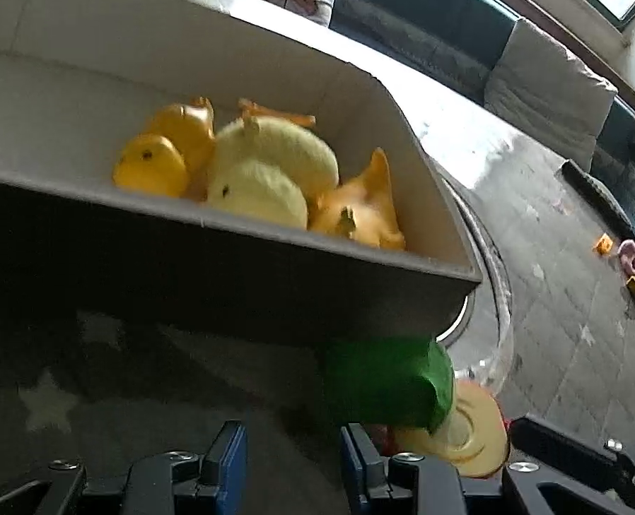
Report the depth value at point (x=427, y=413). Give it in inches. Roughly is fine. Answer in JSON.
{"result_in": 8}
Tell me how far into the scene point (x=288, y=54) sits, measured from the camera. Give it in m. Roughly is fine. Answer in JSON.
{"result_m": 0.33}
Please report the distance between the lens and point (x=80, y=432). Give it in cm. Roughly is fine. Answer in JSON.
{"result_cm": 17}
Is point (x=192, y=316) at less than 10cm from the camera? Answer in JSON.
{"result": false}
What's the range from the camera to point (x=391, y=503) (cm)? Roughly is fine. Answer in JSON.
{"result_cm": 9}
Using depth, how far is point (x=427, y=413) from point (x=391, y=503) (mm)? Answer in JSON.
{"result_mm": 115}
